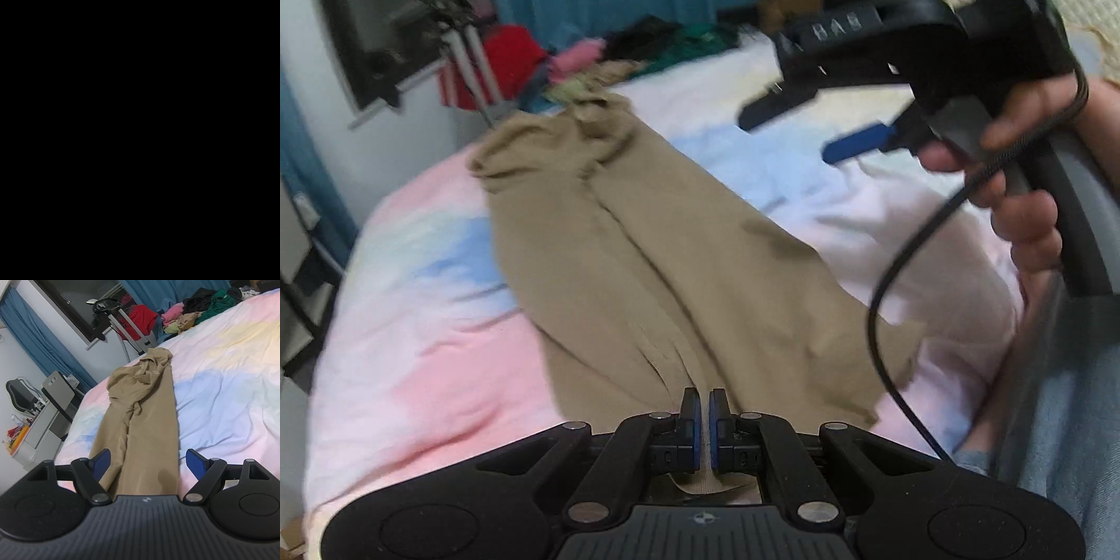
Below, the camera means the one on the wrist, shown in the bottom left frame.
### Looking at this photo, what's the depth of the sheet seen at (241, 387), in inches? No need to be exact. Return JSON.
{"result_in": 10}

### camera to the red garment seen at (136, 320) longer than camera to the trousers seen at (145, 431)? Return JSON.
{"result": true}

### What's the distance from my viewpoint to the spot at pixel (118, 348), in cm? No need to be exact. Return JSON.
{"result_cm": 165}

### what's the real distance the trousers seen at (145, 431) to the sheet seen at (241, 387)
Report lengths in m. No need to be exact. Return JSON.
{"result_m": 0.20}

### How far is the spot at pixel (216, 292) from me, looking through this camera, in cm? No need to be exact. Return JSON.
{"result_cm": 87}

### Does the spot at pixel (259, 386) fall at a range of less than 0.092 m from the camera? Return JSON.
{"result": false}

